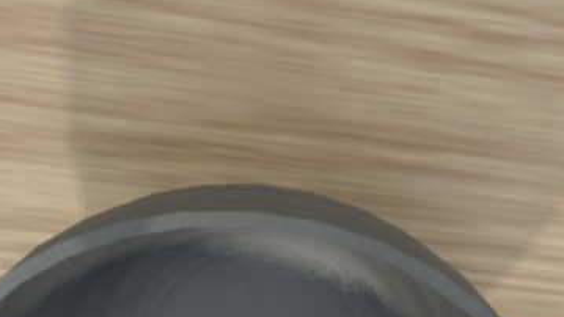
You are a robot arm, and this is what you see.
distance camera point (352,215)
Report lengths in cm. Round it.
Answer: Somewhere near 12 centimeters.
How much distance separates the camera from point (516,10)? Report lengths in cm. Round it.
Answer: Point (516,10) sits about 15 centimeters away.
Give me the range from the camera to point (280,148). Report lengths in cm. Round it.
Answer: I'd estimate 16 centimeters.
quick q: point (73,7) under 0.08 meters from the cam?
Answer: no
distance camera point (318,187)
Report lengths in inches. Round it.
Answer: The camera is 7 inches from point (318,187).
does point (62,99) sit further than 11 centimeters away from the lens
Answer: yes
